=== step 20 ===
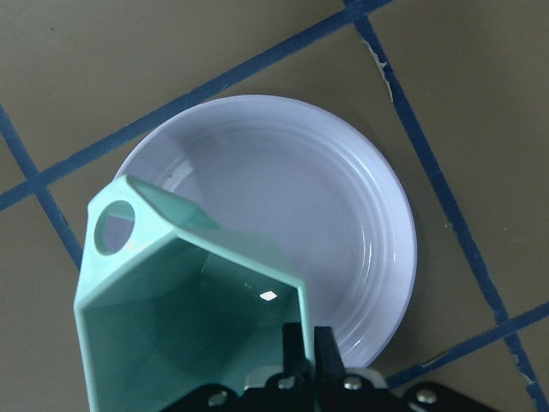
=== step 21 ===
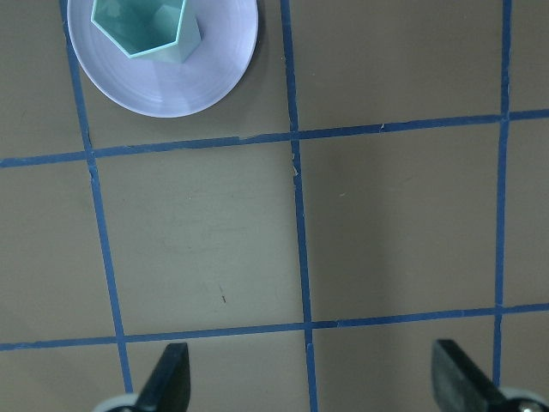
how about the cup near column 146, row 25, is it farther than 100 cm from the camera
No
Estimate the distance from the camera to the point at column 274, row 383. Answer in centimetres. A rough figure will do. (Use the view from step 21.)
52
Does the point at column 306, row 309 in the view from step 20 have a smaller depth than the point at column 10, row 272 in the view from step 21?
Yes
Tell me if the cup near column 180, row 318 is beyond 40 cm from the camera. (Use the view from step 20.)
No
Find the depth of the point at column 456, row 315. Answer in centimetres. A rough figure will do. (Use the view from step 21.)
50
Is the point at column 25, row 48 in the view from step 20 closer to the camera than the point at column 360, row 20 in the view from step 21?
Yes
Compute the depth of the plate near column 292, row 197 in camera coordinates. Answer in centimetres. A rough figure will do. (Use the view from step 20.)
27
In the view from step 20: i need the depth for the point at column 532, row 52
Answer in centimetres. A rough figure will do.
25
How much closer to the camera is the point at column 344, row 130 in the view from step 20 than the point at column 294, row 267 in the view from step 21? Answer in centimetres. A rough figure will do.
25
